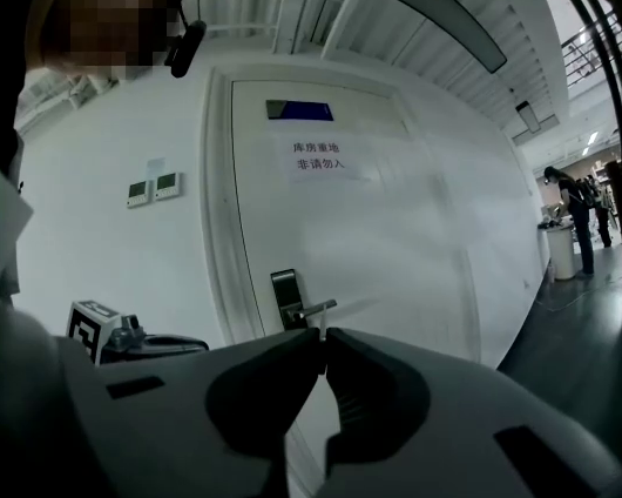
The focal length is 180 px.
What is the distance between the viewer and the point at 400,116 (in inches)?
31.67

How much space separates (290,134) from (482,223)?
1236 millimetres

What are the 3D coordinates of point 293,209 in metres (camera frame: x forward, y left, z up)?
(0.573, 0.057, 0.129)

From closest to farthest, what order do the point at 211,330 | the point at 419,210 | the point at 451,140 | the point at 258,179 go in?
the point at 211,330
the point at 258,179
the point at 419,210
the point at 451,140

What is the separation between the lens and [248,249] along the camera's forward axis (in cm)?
52.2

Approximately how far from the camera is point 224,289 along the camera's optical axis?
0.466 m

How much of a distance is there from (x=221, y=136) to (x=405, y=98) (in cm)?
117.4

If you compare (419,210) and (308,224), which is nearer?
(308,224)

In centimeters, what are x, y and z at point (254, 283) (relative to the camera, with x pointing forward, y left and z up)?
(51.0, 16.8, -10.1)

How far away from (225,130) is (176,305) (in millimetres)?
604

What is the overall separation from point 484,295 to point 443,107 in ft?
4.942

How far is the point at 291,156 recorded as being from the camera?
601 millimetres

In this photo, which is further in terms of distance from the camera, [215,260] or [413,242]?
[413,242]

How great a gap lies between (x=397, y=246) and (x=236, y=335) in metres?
0.628

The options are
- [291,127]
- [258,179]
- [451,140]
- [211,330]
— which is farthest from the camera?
[451,140]

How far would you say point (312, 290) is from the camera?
0.543 metres

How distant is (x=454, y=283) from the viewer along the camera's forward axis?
686 millimetres

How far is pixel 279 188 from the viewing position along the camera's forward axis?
0.573m

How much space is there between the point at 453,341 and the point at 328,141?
107.2 centimetres

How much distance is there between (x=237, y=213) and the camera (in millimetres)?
529

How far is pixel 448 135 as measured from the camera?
919 mm

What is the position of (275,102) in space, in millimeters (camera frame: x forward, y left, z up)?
(627, 165, 620)

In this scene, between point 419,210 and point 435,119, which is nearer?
point 419,210
